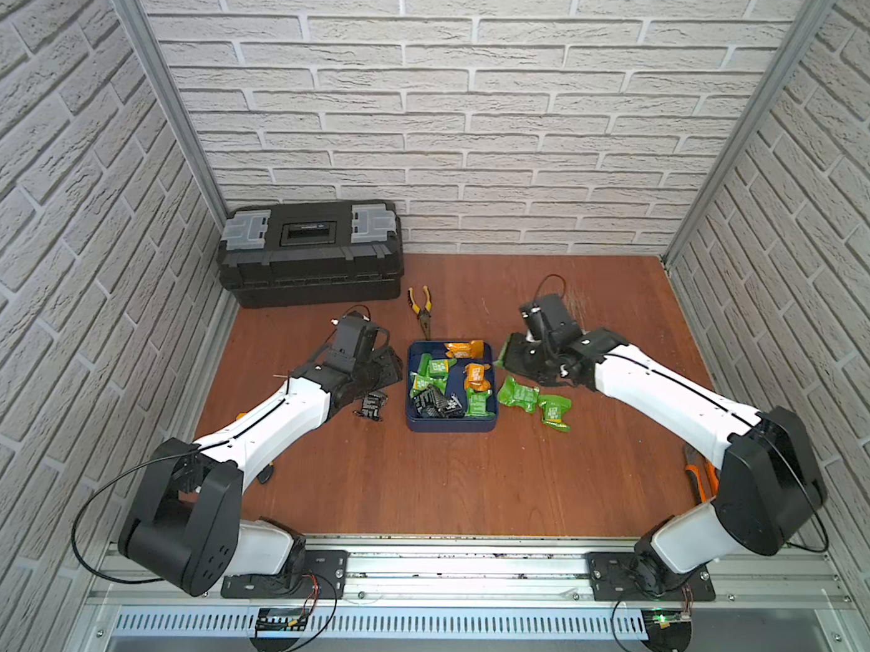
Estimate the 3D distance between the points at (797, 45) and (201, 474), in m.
1.163
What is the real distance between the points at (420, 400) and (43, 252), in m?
0.658
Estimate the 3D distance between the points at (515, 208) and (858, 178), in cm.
64.2
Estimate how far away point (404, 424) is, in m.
0.917
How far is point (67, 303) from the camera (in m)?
0.674
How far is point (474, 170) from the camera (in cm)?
106.9
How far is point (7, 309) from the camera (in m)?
0.578
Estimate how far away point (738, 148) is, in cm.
97.8
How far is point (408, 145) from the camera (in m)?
1.023
